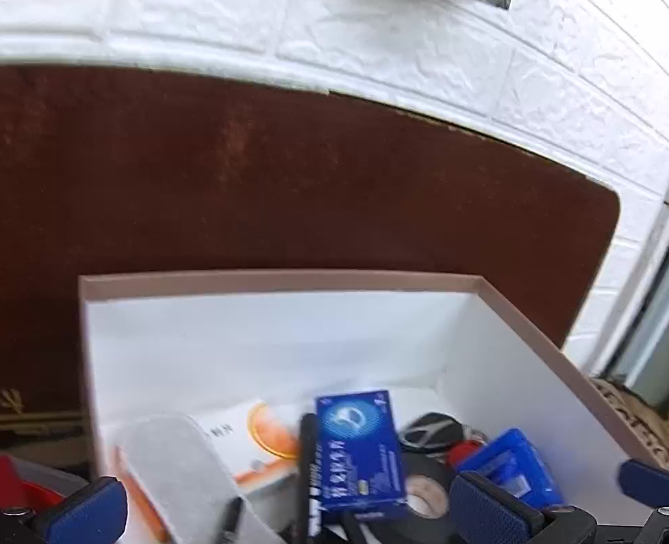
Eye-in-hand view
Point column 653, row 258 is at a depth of 64.3 cm.
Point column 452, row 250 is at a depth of 39.2 cm.
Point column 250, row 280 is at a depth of 30.9 cm.
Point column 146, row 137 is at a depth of 25.4 cm.
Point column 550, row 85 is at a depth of 41.5 cm.
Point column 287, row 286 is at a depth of 32.4 cm.
